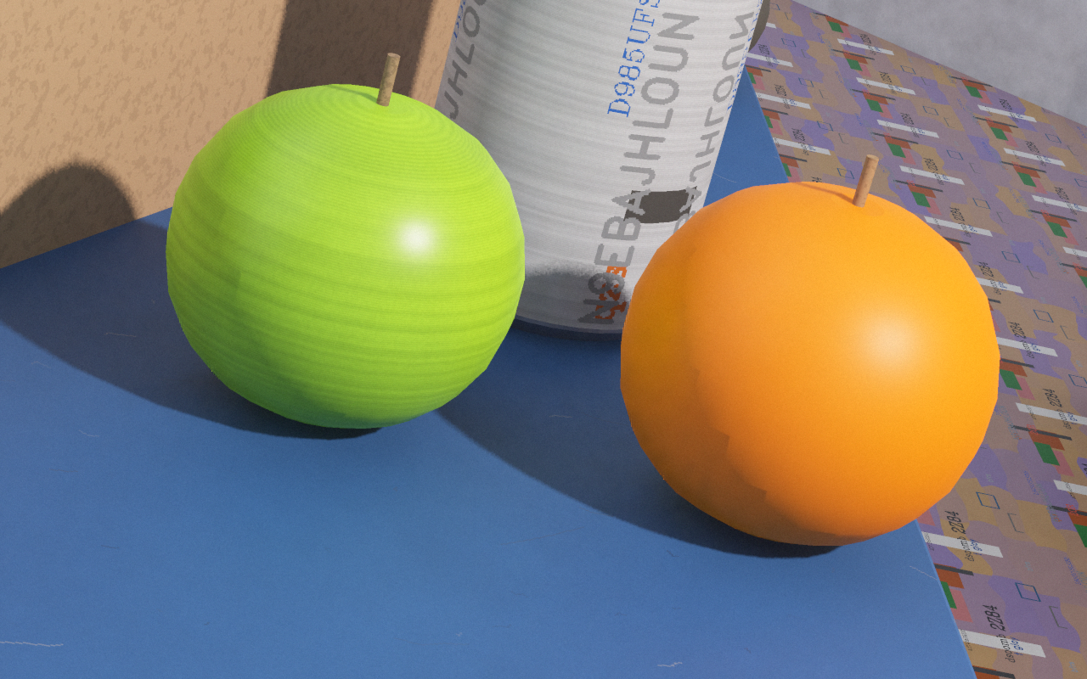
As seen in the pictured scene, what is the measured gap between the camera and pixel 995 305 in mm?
3449

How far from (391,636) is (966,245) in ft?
10.526

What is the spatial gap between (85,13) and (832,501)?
7.37 inches

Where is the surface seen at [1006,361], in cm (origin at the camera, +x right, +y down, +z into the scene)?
(55.0, 2.7, 327.5)

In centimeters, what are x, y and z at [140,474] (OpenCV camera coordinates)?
(-7.6, 2.5, 51.7)

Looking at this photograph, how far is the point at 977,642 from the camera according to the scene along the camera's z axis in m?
2.577

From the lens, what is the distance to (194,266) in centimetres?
52.9

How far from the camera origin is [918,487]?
1.749ft

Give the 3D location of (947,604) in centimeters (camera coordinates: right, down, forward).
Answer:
(8.1, 5.3, 55.3)

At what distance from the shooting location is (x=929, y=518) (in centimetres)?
280.9

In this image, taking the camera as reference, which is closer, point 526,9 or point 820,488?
point 820,488

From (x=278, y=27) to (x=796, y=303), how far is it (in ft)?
0.611

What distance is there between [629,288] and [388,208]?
11.6 cm

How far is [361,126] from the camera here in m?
0.528

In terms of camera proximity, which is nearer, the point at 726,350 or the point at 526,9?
the point at 726,350

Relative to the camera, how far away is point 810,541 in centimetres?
54.3

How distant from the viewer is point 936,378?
524 mm

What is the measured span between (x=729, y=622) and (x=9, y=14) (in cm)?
18.8

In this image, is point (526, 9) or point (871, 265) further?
point (526, 9)

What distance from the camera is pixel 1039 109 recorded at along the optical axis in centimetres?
433.9

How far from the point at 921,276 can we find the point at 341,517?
0.394ft
